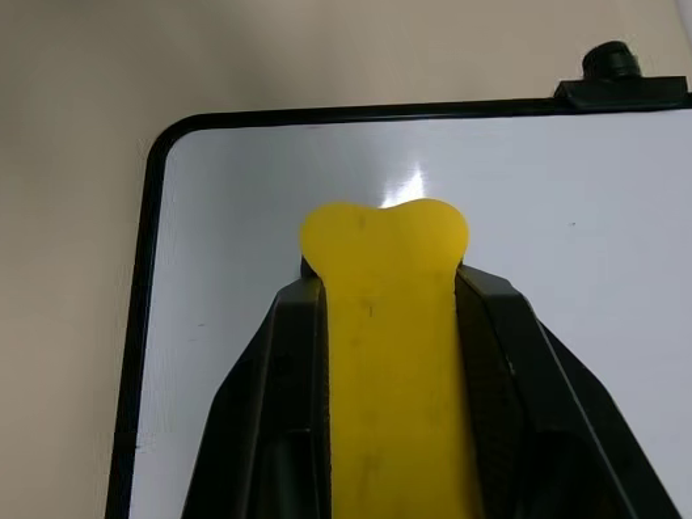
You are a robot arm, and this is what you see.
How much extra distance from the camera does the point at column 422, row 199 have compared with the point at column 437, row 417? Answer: Roughly 2.4 centimetres.
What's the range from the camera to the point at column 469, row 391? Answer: Roughly 8.4 centimetres.
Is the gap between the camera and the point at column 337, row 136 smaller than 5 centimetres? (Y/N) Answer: N.
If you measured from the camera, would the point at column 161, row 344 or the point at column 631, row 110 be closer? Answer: The point at column 161, row 344.
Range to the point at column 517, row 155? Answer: Roughly 11.5 centimetres.
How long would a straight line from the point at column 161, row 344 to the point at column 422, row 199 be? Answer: Roughly 6.0 centimetres.
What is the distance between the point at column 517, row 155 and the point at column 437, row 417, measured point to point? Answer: Roughly 6.3 centimetres.
